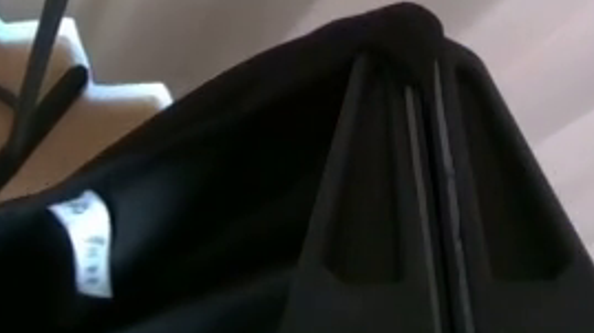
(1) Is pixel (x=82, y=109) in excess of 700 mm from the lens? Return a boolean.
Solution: true
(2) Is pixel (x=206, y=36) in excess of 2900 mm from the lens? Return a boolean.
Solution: false
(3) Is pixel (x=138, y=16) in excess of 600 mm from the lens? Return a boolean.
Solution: true
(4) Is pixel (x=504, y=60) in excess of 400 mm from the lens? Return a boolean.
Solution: true
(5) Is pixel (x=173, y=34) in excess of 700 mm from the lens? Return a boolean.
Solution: true
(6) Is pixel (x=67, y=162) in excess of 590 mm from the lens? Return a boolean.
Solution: true
